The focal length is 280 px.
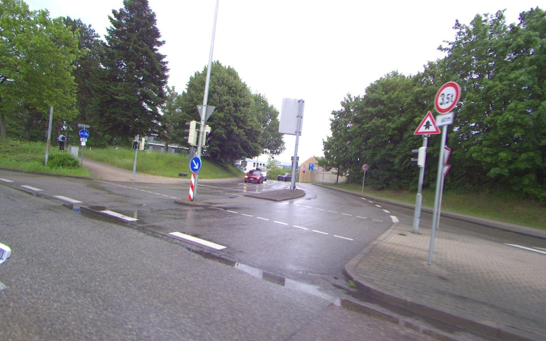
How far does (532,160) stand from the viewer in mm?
19737

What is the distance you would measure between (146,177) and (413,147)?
2381 cm

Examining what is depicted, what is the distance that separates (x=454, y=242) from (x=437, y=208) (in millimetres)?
15618

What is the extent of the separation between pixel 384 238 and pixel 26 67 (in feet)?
84.7

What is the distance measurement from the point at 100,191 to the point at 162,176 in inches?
518

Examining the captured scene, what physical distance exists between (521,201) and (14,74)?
37.3 metres

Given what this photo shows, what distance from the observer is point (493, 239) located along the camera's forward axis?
10429 mm

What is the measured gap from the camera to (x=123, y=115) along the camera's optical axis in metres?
36.8

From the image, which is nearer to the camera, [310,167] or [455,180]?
[455,180]

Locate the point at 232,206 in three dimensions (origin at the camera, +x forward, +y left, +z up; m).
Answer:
(11.75, 1.76, -1.13)

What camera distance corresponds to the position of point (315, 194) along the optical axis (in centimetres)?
2448

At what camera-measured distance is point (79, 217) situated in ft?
65.8

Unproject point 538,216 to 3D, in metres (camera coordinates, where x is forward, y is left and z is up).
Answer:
(18.59, -17.48, -2.43)

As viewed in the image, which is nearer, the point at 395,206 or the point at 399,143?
the point at 395,206

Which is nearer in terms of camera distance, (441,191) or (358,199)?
(358,199)

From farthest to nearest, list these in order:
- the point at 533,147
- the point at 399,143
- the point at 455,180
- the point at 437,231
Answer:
the point at 399,143
the point at 455,180
the point at 533,147
the point at 437,231

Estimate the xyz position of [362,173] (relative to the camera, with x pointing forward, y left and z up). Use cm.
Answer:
(3808, -1196, 58)

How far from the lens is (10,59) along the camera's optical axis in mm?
19107

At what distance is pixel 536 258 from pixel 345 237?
517 centimetres

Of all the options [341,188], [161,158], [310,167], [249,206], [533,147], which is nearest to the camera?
[249,206]

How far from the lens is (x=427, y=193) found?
2721cm

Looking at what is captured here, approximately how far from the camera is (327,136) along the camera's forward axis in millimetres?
50039

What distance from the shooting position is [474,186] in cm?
2444
